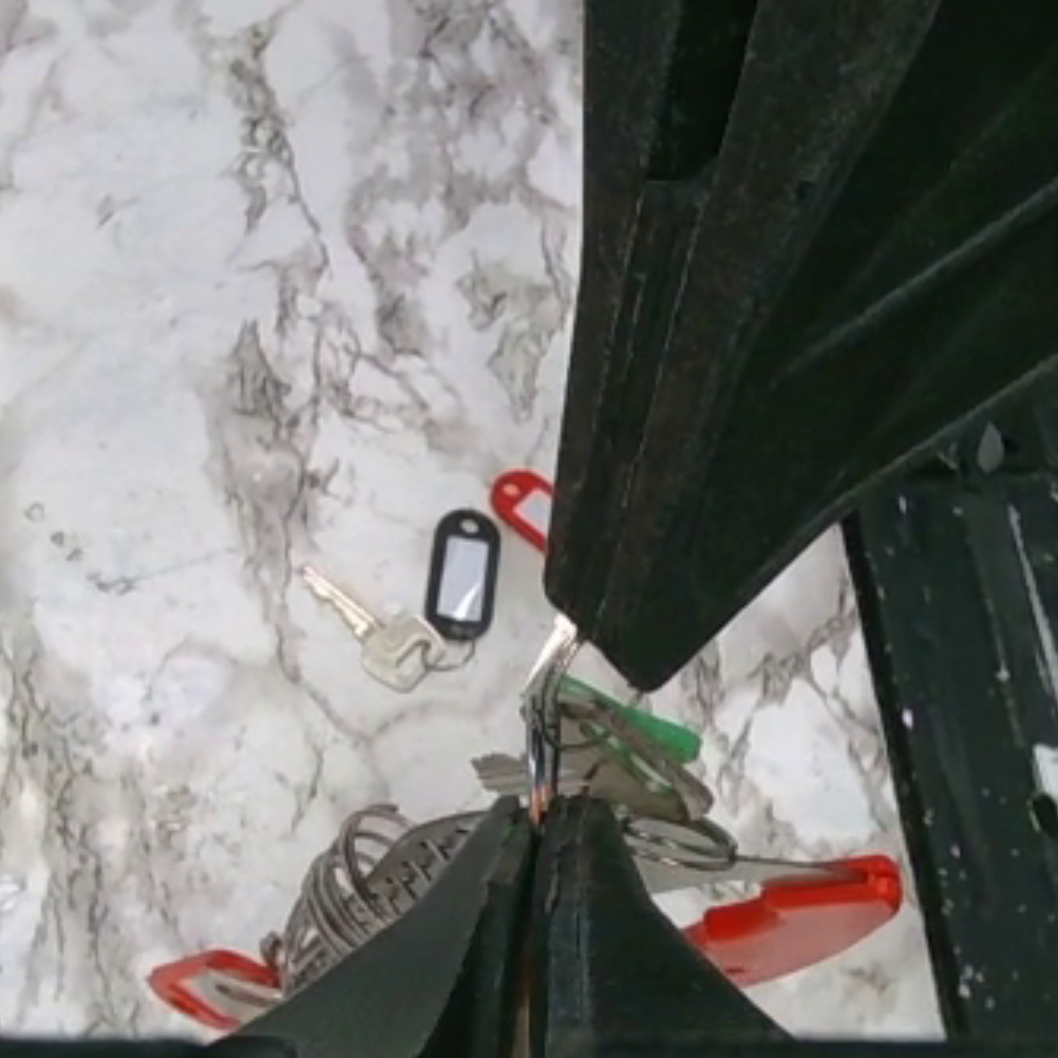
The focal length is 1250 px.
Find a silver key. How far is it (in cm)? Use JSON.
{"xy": [400, 650], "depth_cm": 39.5}
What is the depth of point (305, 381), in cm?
42.6
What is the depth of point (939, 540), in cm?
45.9
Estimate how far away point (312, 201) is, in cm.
45.6
